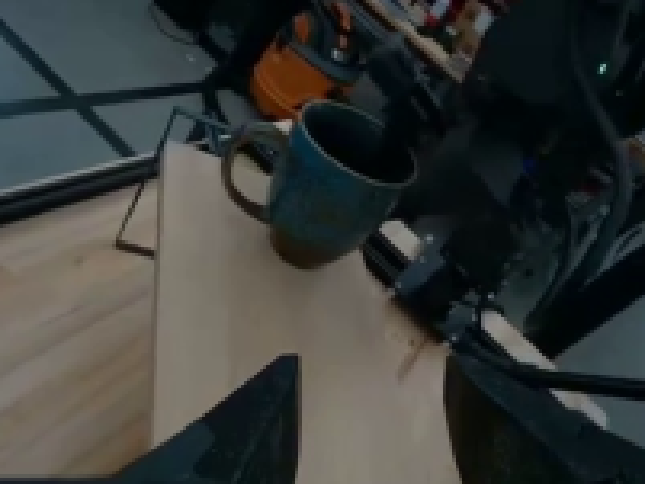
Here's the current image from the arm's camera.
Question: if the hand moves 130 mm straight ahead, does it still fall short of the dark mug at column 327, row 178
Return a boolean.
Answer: True

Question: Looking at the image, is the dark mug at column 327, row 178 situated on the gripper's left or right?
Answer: Left.

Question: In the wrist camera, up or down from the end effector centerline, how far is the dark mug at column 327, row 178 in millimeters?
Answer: Up 4 mm.

